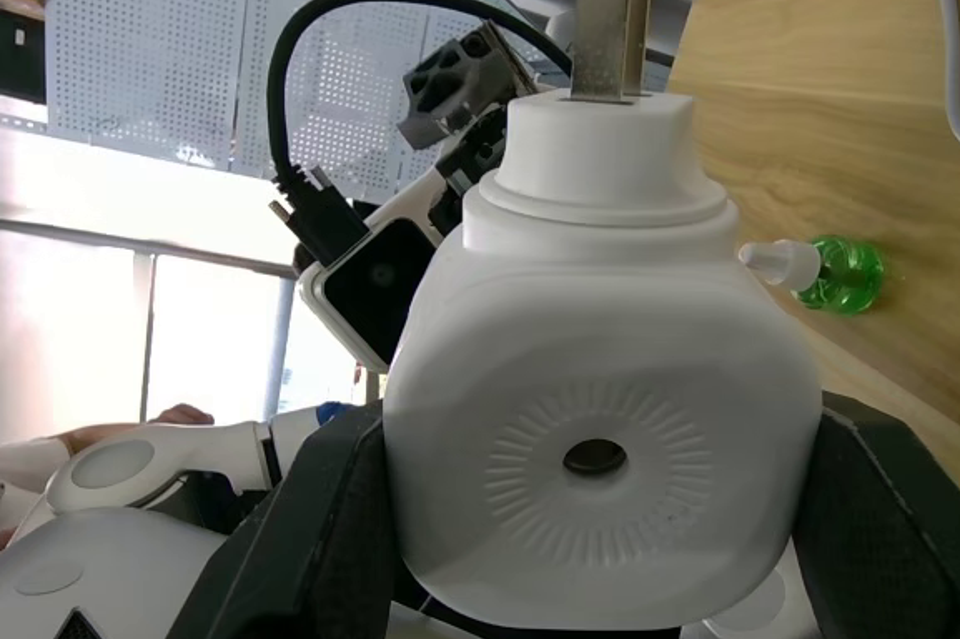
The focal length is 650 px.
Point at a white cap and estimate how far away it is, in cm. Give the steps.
Pixel: (789, 265)
Opposite edges: (775, 285), (783, 241)
Span in the image = sqrt((783 - 775)^2 + (285 - 241)^2) = 45 px
Actual span: about 2.6 cm
Depth = focal length * actual span / span in the image = 650 * 2.6 / 45 = 37.6 cm
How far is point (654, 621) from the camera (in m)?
0.094
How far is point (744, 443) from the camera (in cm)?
8.3
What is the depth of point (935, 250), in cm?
36.0
